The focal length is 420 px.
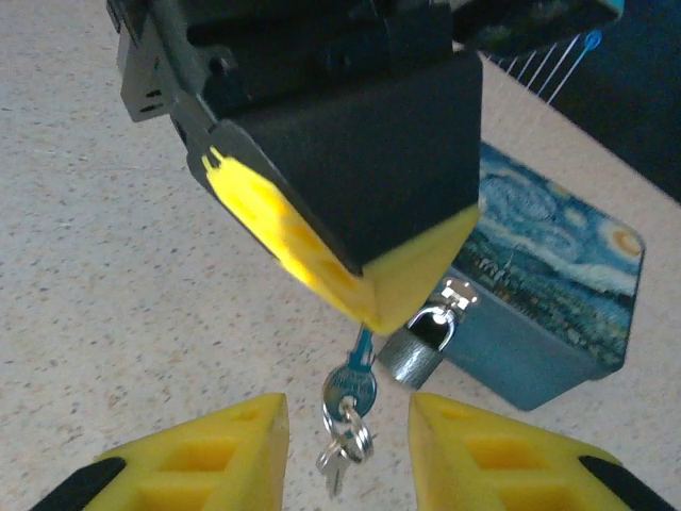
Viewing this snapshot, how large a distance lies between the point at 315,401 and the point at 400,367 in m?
0.053

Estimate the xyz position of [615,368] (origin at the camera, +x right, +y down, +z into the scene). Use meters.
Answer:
(0.136, 0.054, 0.206)

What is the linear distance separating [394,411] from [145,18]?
223 mm

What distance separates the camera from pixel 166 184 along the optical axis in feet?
1.006

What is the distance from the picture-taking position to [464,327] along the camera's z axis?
9.52 inches

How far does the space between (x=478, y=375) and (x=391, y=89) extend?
22.6 cm

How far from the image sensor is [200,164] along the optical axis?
0.316ft

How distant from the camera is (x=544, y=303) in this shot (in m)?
0.220

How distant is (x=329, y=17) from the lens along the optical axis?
8.2cm

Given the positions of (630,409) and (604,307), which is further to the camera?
(630,409)

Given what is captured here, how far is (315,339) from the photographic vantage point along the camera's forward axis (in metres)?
0.259

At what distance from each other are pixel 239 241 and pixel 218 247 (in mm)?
16

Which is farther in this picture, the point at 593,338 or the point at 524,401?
the point at 524,401

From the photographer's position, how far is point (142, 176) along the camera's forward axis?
306 mm

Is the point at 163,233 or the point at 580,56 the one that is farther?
the point at 580,56

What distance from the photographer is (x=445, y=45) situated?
0.094 metres

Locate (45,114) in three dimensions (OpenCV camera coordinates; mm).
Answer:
(-231, -113, 321)

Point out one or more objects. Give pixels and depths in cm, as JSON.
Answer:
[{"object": "padlock", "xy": [417, 345], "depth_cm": 24.3}, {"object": "key", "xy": [351, 389], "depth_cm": 11.3}]
